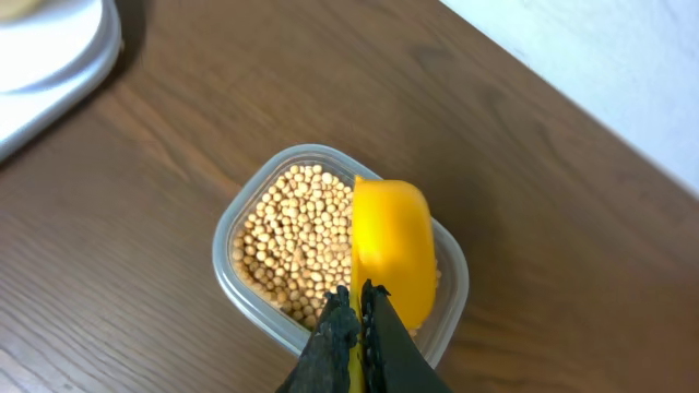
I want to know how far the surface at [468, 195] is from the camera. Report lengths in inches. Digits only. 14
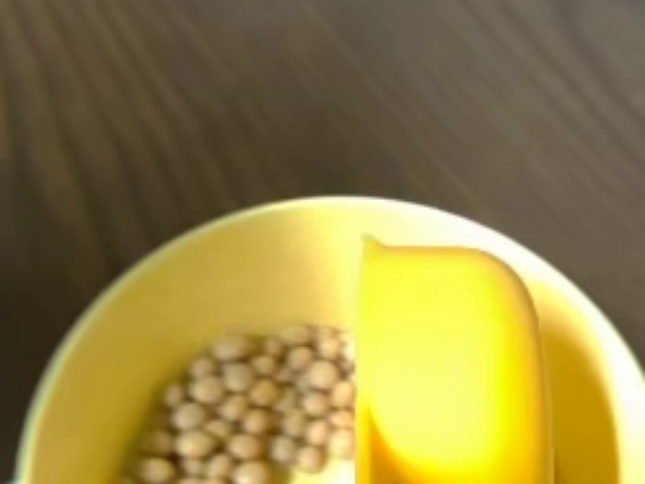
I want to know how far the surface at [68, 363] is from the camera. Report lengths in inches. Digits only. 6
